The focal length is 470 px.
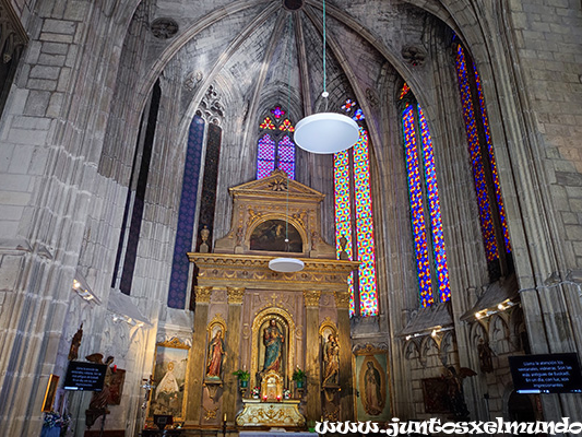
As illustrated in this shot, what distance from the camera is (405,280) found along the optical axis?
1580 cm

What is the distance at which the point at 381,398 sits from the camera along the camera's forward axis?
49.9ft

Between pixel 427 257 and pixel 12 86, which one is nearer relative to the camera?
pixel 12 86

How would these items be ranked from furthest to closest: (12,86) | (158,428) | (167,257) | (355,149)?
(355,149)
(167,257)
(158,428)
(12,86)

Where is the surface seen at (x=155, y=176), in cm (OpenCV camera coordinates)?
(-459, -143, 1600)

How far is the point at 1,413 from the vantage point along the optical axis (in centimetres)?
718

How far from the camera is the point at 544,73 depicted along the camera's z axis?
10.8 m

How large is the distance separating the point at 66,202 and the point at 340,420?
10593 millimetres

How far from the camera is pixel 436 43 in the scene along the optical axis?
53.6 ft

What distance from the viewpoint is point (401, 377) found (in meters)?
14.8

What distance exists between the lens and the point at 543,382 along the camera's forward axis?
8.30m

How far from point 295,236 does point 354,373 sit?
17.0 feet

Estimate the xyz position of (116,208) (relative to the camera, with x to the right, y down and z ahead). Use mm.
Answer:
(-4729, -282, 12765)

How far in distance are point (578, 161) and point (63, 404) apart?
38.3 ft

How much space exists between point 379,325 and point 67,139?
11.5 metres

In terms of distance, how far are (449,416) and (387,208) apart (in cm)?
730

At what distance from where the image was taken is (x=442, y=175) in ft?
47.4

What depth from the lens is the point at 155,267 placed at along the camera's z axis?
15.3 m

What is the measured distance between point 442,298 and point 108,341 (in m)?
9.69

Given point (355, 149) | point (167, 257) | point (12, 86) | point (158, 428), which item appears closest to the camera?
point (12, 86)

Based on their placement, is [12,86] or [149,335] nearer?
[12,86]

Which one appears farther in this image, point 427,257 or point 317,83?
point 317,83

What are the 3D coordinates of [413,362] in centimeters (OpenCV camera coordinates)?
(378, 444, 1461)
